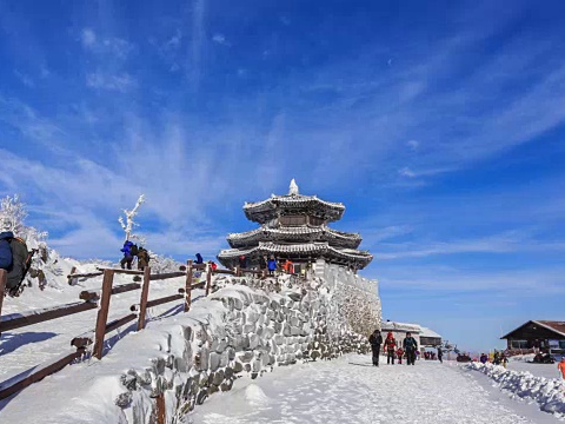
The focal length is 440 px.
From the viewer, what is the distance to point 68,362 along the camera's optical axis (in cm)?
479

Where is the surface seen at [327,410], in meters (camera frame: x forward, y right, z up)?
(8.84, 0.91, -4.02)

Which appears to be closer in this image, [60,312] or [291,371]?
[60,312]

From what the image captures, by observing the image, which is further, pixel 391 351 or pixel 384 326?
pixel 384 326

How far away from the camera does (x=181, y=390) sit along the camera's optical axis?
6553 mm

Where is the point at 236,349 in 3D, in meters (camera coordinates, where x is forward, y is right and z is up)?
(10.39, -1.12, -3.29)

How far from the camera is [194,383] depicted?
7.41 meters

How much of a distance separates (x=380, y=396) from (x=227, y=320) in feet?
14.3

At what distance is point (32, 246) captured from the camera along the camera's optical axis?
55.3ft

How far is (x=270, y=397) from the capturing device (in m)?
9.59

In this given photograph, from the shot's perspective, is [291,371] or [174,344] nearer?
[174,344]

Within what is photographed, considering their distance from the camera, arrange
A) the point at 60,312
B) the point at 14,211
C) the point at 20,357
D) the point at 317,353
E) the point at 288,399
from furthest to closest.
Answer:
the point at 14,211
the point at 317,353
the point at 288,399
the point at 20,357
the point at 60,312

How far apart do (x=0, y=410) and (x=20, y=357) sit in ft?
9.53

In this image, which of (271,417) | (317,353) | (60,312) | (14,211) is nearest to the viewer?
(60,312)

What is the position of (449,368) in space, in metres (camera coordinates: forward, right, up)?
(19.77, 7.45, -7.00)

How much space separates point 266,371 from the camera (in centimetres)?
1250

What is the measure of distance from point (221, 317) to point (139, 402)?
4966mm

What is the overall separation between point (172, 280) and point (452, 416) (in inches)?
572

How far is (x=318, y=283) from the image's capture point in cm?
2152

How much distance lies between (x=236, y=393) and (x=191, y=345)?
2.42 metres

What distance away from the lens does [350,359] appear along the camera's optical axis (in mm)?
20280

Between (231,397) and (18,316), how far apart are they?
6.10 m

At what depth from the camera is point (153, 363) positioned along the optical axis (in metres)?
5.52
